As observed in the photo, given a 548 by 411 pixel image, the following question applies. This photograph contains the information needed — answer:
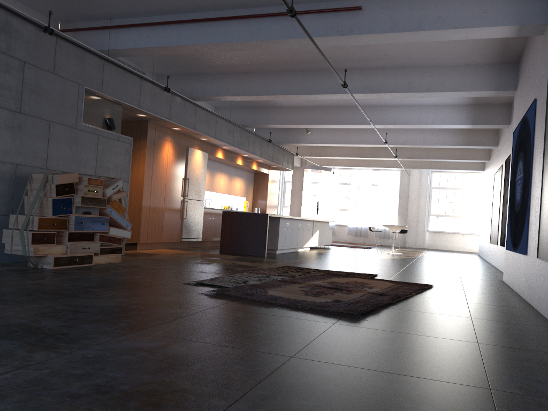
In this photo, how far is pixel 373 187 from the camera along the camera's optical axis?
77.9ft

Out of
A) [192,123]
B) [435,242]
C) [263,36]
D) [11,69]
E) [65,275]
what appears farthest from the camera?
[435,242]

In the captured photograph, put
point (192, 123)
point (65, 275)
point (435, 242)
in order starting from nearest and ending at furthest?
point (65, 275)
point (192, 123)
point (435, 242)

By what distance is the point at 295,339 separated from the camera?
3.26m

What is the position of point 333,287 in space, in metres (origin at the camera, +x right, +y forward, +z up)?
(0.49, 5.89, -0.89)

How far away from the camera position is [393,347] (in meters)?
3.24

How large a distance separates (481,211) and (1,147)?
17.5 m

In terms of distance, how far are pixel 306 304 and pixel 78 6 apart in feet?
20.3

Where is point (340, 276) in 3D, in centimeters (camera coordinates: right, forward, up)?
(71, 721, -93)

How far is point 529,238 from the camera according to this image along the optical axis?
20.4ft

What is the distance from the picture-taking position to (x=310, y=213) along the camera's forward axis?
81.0 feet

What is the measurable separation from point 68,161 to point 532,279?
6.74 metres

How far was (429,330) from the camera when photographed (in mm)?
3851

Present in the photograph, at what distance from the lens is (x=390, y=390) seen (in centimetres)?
236

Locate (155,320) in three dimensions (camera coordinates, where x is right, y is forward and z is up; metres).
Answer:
(-1.03, 3.54, -0.78)

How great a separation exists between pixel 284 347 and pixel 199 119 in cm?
868

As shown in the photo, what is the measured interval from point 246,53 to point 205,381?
7.80 metres

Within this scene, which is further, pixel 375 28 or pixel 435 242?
pixel 435 242

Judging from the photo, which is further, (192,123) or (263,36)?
(192,123)

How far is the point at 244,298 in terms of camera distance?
4713 millimetres

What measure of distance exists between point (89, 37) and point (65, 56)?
1.15 metres

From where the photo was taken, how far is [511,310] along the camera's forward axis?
5264mm

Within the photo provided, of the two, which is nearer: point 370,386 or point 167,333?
point 370,386
